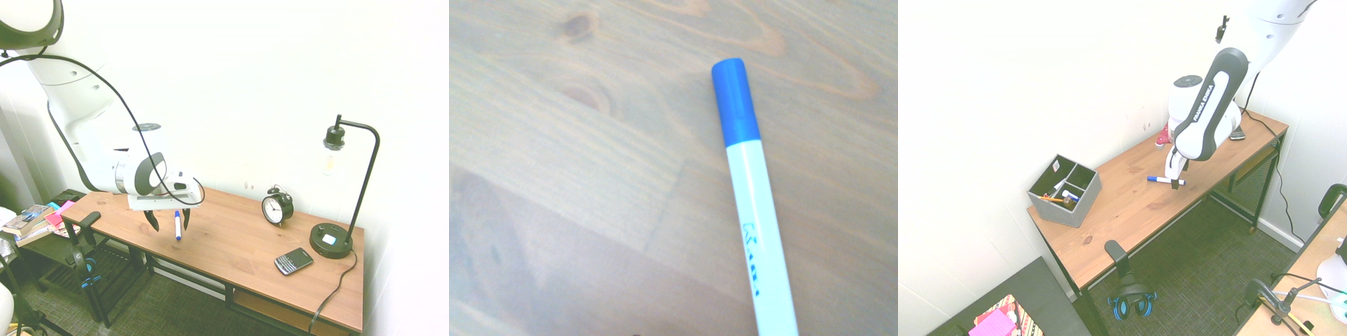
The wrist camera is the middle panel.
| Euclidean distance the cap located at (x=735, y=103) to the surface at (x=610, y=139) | 55 mm |
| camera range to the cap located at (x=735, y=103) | 175 mm |
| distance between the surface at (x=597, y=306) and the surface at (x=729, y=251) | 58 mm |
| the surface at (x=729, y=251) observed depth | 179 mm |
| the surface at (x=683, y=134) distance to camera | 186 mm |
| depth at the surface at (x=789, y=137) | 188 mm |
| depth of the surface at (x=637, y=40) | 191 mm |
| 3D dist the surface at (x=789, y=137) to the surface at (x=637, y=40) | 80 mm |
